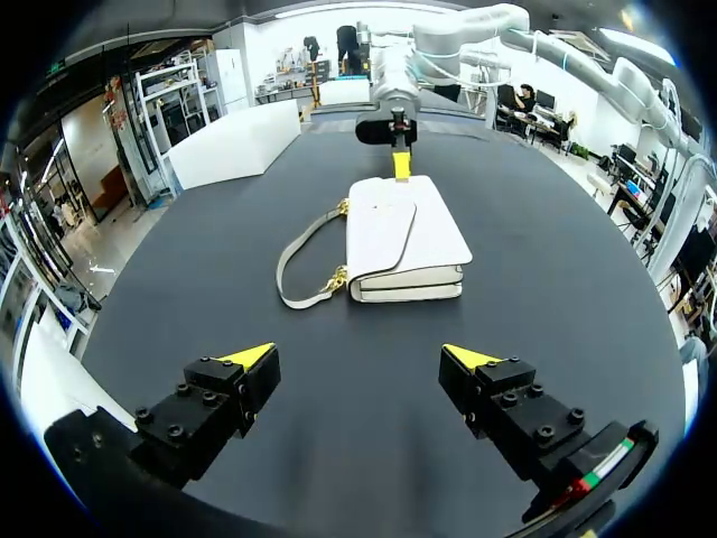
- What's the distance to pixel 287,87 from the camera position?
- about 412.9 cm
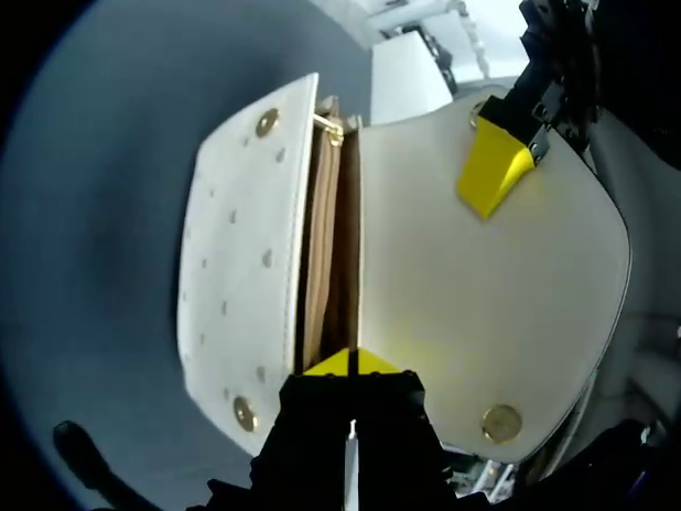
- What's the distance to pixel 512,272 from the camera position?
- about 8.5 cm
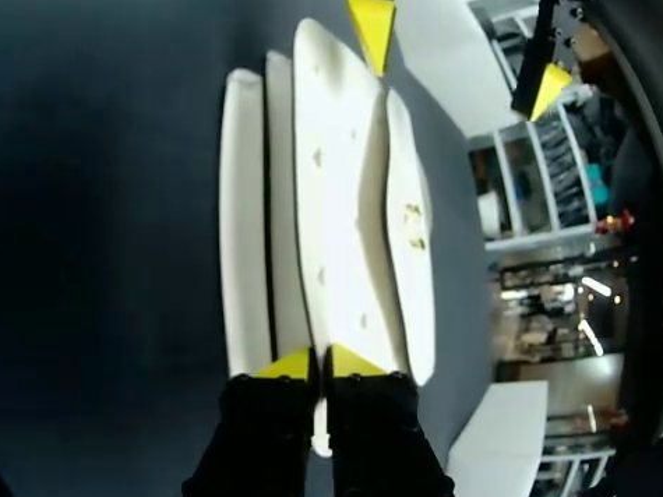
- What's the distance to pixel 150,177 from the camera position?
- about 11.0 cm
